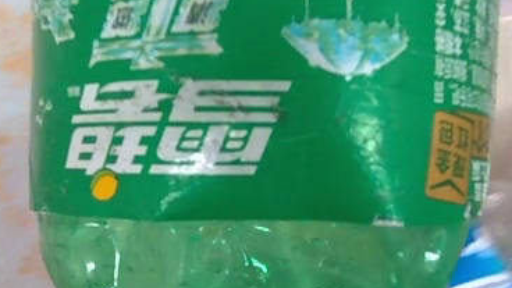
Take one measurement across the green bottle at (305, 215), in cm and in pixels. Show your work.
Actual size ≈ 5.1 cm
Edge pixels: (38, 215), (477, 215)
Apparent size = 477 - 38 = 439 px
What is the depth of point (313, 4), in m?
0.05
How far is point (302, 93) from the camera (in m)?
0.05
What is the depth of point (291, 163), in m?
0.05
